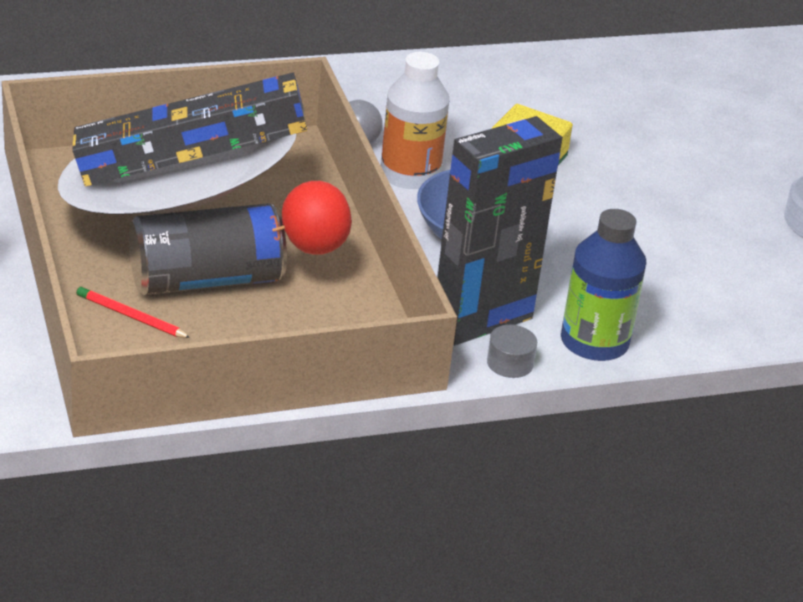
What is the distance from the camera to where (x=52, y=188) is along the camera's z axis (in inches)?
66.86

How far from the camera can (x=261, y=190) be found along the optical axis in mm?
1725

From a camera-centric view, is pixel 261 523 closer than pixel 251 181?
No

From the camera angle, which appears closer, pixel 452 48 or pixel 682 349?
pixel 682 349

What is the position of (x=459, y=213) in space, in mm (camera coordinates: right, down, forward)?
(46, -69, 1509)

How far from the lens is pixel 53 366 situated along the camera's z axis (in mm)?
1510

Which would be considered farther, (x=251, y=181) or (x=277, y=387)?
(x=251, y=181)

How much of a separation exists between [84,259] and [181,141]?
131mm

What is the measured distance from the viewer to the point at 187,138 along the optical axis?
5.251 feet

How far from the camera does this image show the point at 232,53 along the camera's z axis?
3.205m

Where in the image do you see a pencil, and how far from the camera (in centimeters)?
[130, 312], 155.7 centimeters

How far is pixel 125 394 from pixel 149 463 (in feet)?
3.189

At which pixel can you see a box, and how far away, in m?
[189, 129], 1.596 m

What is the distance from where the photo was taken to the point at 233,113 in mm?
1594

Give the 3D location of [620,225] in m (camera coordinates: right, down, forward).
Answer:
(0.174, -0.060, 1.518)

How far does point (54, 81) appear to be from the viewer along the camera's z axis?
170.8 cm

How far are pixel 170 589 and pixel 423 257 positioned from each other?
32.63 inches

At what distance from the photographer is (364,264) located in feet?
5.410

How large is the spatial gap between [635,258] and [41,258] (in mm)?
477
